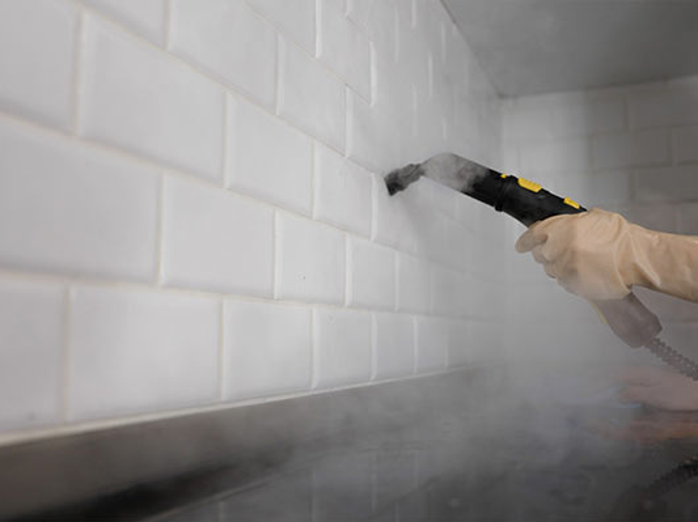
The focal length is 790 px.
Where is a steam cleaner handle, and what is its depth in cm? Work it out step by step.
Location: (544, 208)
Opposite edges: (489, 169), (651, 339)
Size in pixels = sqrt((651 - 489)^2 + (339 - 169)^2) = 235 px
Real size ≈ 24.9 cm
Depth = focal length * real size / size in pixels = 790 * 24.9 / 235 = 83.7 cm
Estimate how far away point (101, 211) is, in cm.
50.5
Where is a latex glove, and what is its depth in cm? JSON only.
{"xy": [624, 257], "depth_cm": 80.6}
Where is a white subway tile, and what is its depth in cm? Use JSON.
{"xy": [54, 204], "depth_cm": 47.5}
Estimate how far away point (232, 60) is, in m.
0.630
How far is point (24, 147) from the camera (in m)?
0.460
